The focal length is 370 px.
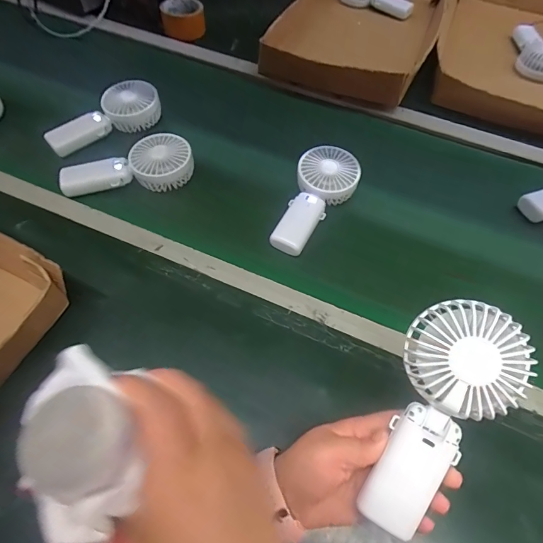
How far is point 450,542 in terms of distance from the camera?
33.6 cm

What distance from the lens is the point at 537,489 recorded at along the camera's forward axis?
0.353 meters

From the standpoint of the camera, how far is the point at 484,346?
0.267 metres

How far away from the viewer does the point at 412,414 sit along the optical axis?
0.284m

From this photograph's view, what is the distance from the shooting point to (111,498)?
0.531ft

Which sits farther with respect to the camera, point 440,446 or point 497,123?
point 497,123

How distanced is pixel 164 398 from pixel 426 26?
1035 mm

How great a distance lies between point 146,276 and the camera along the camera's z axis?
0.425 meters

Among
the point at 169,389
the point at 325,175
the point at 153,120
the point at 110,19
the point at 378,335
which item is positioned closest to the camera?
the point at 169,389

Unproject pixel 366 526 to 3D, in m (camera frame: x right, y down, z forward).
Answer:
(0.085, 0.230, 0.337)

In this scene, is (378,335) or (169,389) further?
(378,335)

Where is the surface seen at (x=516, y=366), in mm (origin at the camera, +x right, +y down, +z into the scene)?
(173, 67, 265)

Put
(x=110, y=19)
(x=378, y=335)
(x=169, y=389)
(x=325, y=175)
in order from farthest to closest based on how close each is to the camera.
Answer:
(x=110, y=19)
(x=325, y=175)
(x=378, y=335)
(x=169, y=389)

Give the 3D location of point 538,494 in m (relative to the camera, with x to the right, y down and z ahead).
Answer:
(0.250, 0.209, 0.351)

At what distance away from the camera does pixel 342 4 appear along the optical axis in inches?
34.89

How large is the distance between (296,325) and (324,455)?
0.165 meters

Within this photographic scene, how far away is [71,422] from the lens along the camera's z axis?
0.168m

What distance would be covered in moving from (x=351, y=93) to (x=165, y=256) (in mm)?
462

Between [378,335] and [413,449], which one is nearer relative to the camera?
[413,449]

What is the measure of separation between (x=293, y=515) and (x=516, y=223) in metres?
0.513

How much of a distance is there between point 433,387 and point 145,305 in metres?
0.295

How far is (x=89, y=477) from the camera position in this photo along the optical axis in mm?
158

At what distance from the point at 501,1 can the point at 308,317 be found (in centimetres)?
96.4
